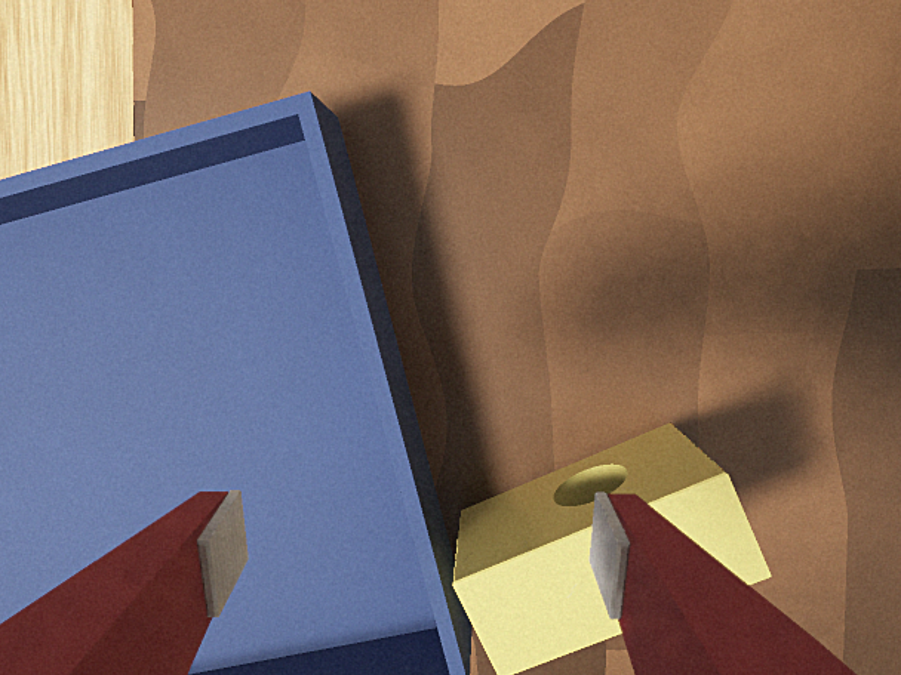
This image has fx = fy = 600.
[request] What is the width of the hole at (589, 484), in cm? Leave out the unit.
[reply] 2.3
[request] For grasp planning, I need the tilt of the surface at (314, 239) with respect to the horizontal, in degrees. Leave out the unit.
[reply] 0
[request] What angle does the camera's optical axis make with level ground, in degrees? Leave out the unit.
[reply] 82
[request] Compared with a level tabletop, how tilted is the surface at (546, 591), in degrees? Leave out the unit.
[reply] 0
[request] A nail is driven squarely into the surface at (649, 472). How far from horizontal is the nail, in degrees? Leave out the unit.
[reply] 0
